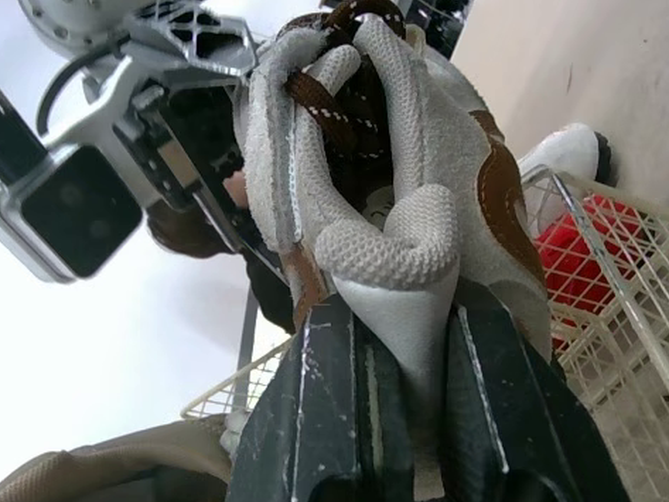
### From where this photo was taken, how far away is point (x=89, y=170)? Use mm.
196mm.

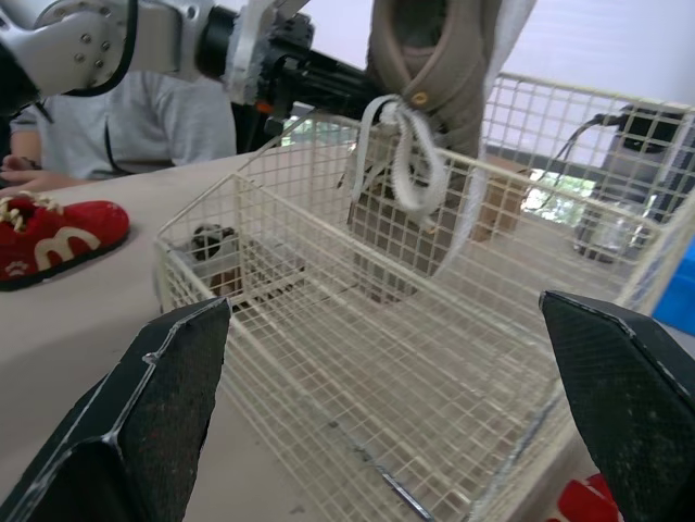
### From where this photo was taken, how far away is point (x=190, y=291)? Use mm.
261mm.

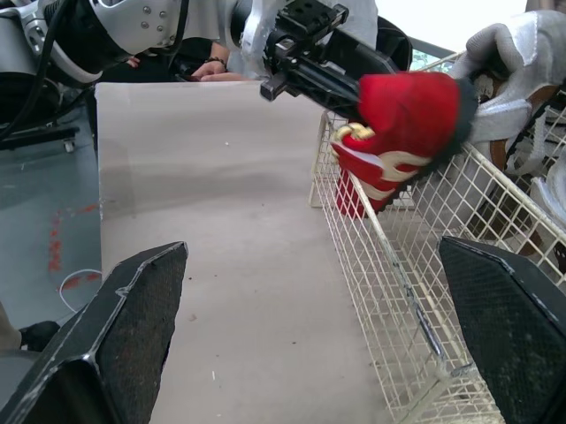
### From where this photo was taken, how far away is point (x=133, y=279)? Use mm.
71mm.

